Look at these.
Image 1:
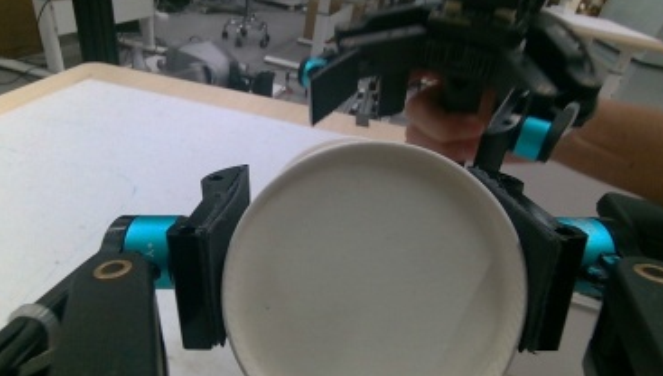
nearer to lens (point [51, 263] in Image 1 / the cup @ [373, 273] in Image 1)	the cup @ [373, 273] in Image 1
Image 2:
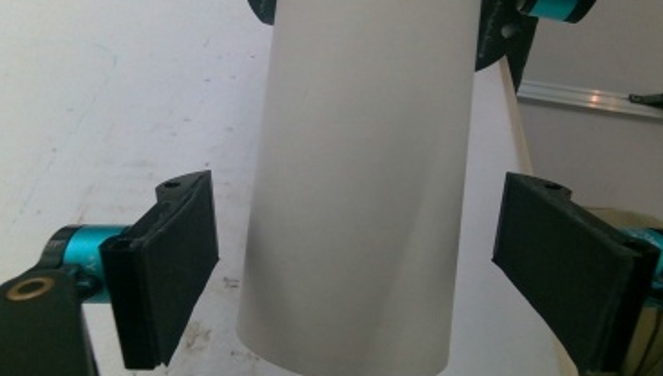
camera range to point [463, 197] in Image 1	0.08 m
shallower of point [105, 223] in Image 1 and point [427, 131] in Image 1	point [427, 131] in Image 1
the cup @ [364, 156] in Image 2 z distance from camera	0.08 m
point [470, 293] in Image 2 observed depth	0.21 m
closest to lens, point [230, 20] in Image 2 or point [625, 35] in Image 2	point [230, 20] in Image 2
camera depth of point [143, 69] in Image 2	0.30 m
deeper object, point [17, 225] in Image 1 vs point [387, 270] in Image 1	point [17, 225] in Image 1
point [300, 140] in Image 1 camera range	0.49 m
